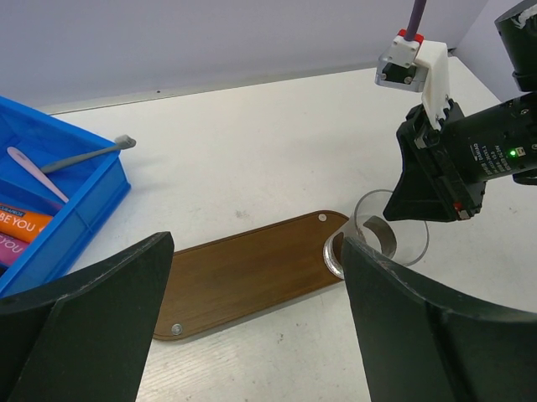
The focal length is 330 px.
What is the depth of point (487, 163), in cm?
25.5
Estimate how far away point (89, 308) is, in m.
0.083
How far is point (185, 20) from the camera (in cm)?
52.3
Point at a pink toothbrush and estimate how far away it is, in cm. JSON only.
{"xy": [15, 154], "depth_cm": 45.9}
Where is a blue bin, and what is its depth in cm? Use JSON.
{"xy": [94, 184], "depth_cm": 37.7}
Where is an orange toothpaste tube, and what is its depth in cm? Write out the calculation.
Pixel: (23, 225)
Opposite edges: (19, 239), (26, 210)
Size in pixels = sqrt((26 - 19)^2 + (239 - 210)^2) = 30 px
Actual size: about 3.7 cm
Depth = focal length * actual size / size in pixels = 330 * 3.7 / 30 = 40.7 cm
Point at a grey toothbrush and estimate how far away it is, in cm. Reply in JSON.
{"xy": [123, 142], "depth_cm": 37.9}
